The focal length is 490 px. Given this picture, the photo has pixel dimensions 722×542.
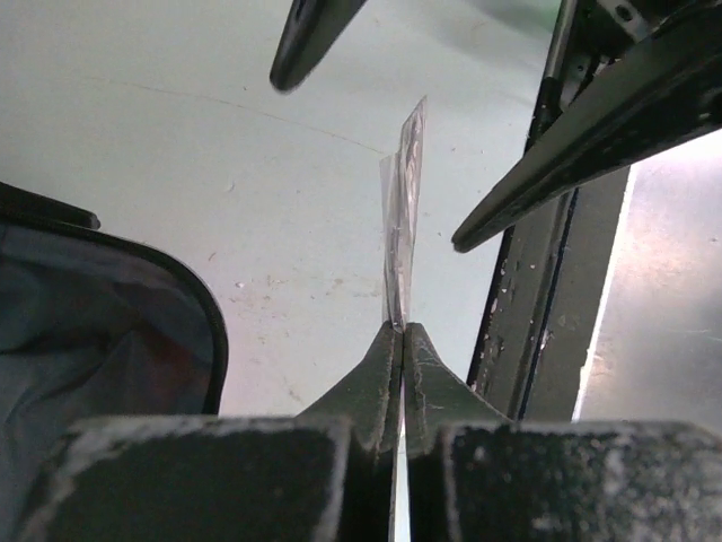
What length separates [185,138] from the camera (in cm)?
38.4

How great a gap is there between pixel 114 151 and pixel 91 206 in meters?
0.043

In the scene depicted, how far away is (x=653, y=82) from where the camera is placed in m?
0.096

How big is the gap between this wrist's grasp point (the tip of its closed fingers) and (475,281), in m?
0.314

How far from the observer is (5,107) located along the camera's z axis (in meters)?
0.357

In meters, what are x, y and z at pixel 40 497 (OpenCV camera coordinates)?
(-0.021, 0.015, 0.033)

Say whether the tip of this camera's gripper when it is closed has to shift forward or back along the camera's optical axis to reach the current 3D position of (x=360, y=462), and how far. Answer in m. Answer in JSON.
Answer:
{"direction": "back", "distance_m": 0.104}

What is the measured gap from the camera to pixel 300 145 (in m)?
0.406

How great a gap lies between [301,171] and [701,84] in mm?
339

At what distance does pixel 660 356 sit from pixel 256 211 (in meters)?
0.449

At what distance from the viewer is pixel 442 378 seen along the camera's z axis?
0.094 metres

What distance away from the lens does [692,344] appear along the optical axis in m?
0.514

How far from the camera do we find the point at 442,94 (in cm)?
43.6

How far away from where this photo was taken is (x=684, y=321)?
51.0 centimetres

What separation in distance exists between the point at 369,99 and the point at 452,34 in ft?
0.345

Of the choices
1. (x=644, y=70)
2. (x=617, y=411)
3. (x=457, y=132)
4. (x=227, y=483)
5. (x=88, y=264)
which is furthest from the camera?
(x=617, y=411)

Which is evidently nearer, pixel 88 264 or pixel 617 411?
pixel 88 264

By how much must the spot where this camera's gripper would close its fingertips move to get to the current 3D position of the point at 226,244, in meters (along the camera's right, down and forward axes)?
(-0.117, -0.039, 0.244)

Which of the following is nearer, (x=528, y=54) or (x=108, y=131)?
(x=108, y=131)

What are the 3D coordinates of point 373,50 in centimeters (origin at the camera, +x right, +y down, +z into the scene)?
(1.2, -19.0, 41.9)

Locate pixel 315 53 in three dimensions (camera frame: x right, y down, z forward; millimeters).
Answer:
(-12, -61, 137)

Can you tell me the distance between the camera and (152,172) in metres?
0.380

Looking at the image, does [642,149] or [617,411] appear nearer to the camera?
[642,149]

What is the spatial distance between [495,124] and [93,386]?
15.36 inches

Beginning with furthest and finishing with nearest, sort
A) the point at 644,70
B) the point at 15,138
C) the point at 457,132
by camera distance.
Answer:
the point at 457,132
the point at 15,138
the point at 644,70

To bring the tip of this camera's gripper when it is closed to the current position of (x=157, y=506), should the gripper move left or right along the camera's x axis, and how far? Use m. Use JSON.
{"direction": "left", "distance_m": 0.026}

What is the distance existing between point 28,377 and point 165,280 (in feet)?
0.420
